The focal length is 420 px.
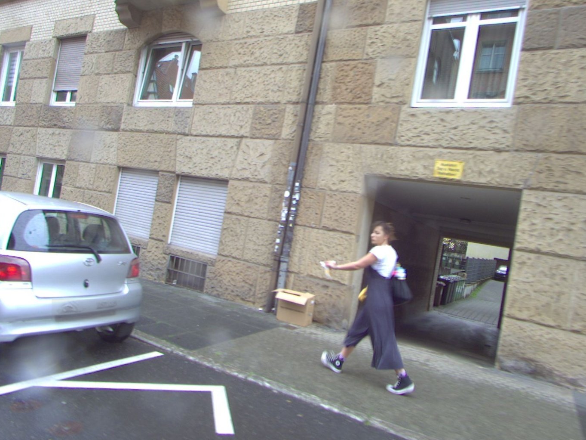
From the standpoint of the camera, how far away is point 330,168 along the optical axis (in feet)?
22.7

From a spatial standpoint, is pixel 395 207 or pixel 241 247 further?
pixel 395 207

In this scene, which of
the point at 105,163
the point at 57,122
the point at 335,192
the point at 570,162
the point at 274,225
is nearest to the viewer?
the point at 570,162

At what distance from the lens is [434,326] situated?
11273 millimetres

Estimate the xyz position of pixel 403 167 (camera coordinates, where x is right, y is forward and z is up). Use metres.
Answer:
(1.64, 6.34, 0.74)

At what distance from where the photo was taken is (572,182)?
5290 mm

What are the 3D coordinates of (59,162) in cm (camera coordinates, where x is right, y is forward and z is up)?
(-606, 1096, 144)

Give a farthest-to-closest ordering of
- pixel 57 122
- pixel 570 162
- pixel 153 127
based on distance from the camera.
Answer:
pixel 57 122
pixel 153 127
pixel 570 162

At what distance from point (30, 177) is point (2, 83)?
12.6 ft

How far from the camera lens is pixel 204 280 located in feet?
27.0

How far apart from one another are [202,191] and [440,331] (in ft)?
22.0

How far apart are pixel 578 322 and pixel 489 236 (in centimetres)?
962

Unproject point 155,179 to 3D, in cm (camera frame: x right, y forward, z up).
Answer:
(-298, 917, 84)

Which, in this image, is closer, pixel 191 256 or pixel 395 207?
pixel 191 256

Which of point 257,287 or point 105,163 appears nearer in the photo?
point 257,287

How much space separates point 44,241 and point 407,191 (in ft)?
19.3

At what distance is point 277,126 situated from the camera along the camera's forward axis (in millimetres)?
7573

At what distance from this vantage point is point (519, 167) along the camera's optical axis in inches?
220

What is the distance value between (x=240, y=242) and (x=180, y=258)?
1.42 metres

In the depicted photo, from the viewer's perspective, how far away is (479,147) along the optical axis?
5.86 m

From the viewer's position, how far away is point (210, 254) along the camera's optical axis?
817cm

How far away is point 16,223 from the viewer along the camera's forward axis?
144 inches

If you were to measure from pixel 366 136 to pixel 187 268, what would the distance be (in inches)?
173
